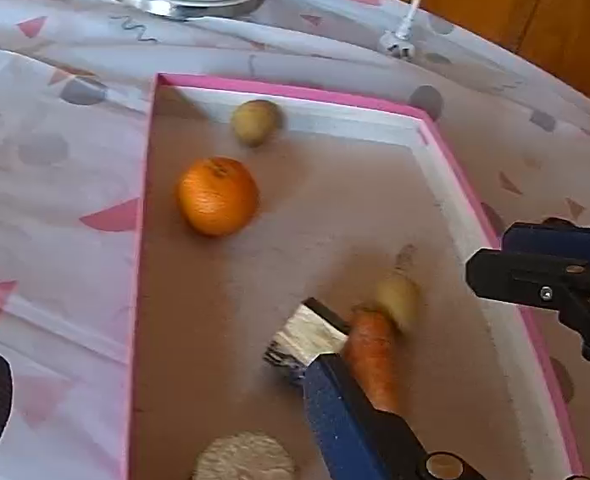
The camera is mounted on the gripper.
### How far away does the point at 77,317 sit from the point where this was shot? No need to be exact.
Maybe 21 cm.

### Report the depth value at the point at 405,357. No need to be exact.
I'd say 24 cm.

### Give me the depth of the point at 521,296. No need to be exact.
Close to 18 cm.

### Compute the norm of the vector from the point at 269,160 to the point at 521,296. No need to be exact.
Estimated: 18 cm.

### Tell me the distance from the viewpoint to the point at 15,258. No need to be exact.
Its depth is about 22 cm.

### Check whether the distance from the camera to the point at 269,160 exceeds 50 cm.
No

